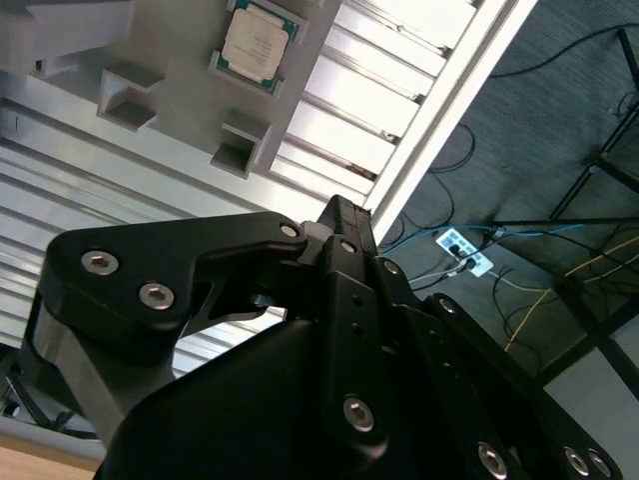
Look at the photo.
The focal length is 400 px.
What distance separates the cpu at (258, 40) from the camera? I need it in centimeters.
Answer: The camera is 29.3 centimeters from the cpu at (258, 40).
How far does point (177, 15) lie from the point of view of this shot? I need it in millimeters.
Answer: Around 300 millimeters.
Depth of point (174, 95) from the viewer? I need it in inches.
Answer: About 13.1 inches.
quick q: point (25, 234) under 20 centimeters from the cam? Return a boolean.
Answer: False
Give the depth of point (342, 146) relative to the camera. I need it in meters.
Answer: Its depth is about 0.356 meters.
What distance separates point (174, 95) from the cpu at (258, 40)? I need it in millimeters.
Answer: About 90 millimeters, straight-line.
